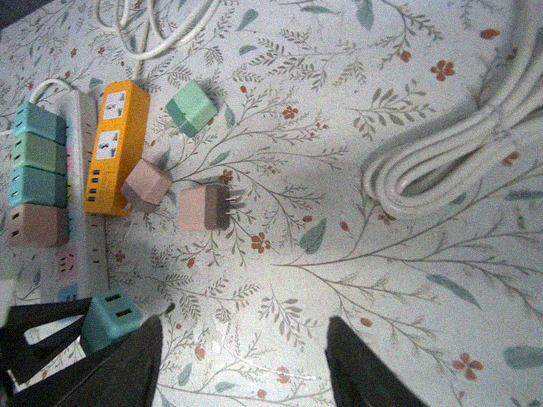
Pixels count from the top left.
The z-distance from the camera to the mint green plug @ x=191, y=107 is 24 centimeters.
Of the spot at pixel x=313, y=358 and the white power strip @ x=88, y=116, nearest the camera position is the spot at pixel x=313, y=358.
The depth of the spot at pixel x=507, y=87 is 17 centimeters.
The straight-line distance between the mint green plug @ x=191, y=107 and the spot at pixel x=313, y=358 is 25 centimeters.
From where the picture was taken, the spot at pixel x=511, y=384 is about 17 centimeters away.
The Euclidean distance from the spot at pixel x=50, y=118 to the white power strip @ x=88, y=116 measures 4 centimeters.
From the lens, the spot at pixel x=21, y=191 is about 22 centimeters away.
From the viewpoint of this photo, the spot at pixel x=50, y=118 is 27 centimeters away.
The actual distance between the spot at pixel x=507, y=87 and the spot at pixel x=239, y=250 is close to 23 centimeters.
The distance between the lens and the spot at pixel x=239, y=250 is 23 centimeters.
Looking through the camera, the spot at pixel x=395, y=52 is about 22 centimeters away.
